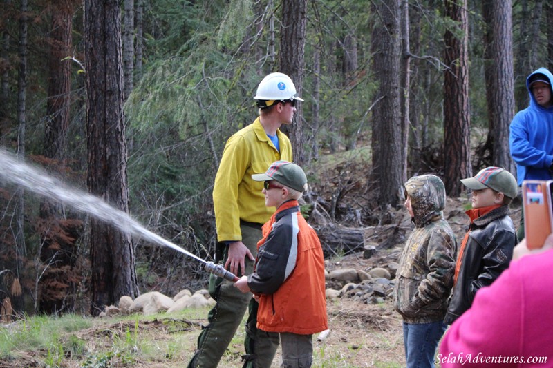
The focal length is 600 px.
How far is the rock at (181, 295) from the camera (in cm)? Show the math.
Edges: (172, 298), (190, 291)
Actual span: about 30.5 cm
Span in pixels = sqrt((190 - 172)^2 + (298 - 291)^2) = 19 px
Depth = focal length * actual span / span in pixels = 600 * 30.5 / 19 = 963.2 cm
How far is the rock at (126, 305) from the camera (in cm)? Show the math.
Edges: (125, 295), (125, 313)
Actual span: about 26.7 cm
Span in pixels = 313 - 295 = 18 px
Depth = focal length * actual span / span in pixels = 600 * 26.7 / 18 = 890.0 cm
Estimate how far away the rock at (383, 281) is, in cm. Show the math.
Edges: (374, 280), (390, 281)
Actual span: about 23.7 cm
Span in pixels = sqrt((390 - 374)^2 + (281 - 280)^2) = 16 px
Depth = focal length * actual span / span in pixels = 600 * 23.7 / 16 = 888.8 cm
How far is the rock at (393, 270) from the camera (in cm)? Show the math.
Edges: (393, 261), (393, 278)
Actual span: about 25.8 cm
Span in pixels = 278 - 261 = 17 px
Depth = focal length * actual span / span in pixels = 600 * 25.8 / 17 = 910.6 cm
